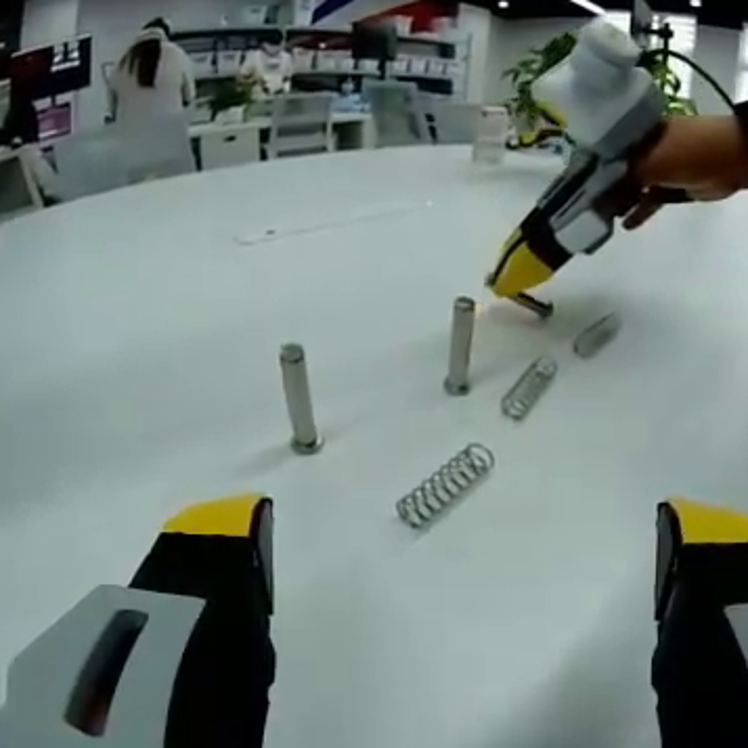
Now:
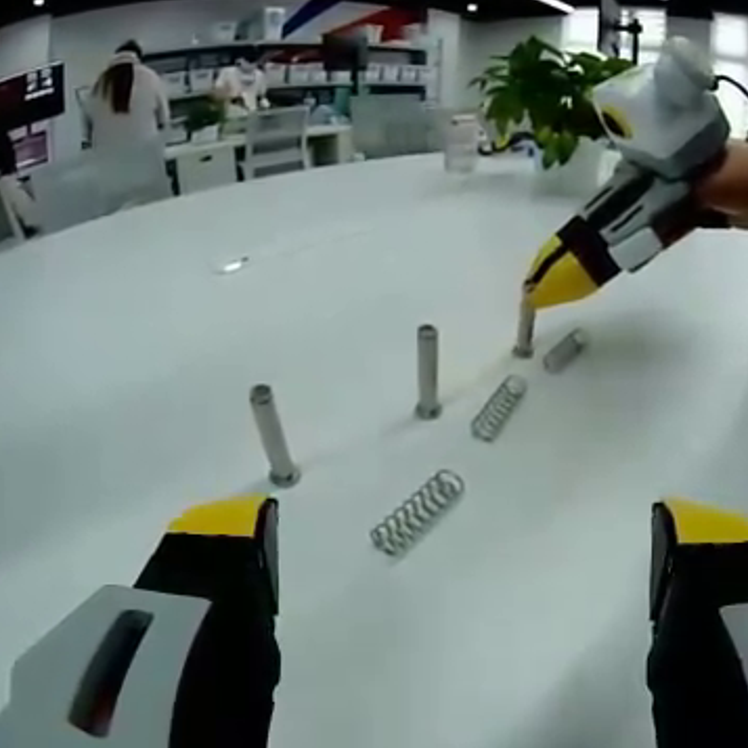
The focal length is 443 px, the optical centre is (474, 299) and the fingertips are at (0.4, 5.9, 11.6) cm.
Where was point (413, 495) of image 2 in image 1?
[442, 468]
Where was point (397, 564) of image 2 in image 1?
[421, 538]
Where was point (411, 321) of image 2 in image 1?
[440, 299]
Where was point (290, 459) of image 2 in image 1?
[314, 426]
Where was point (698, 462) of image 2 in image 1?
[722, 456]
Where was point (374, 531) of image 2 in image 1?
[400, 502]
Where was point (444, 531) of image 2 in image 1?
[471, 507]
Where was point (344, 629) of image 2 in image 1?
[364, 605]
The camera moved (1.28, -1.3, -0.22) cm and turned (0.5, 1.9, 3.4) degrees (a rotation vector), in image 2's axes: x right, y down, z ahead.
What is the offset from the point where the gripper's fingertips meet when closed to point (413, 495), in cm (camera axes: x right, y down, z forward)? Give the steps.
In image 1: (442, 468)
Lens distortion: too large to triangulate
Depth by eye ≈ 19.8 cm
Right of the camera ≈ -2.9 cm
Down from the camera ≈ 9.5 cm
From the fingertips = (right, down, depth) - fingertips = (-2.9, 9.5, 19.8) - (0.4, 5.9, 11.6) = (-3.3, 3.6, 8.2) cm
Is that point where the fingertips would close? no
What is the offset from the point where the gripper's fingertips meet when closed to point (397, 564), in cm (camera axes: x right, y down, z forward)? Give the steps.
In image 1: (421, 538)
Lens distortion: too large to triangulate
Depth by eye ≈ 16.9 cm
Right of the camera ≈ -3.4 cm
Down from the camera ≈ 11.7 cm
From the fingertips = (right, down, depth) - fingertips = (-3.4, 11.7, 16.9) - (0.4, 5.9, 11.6) = (-3.8, 5.8, 5.3) cm
Is that point where the fingertips would close? no
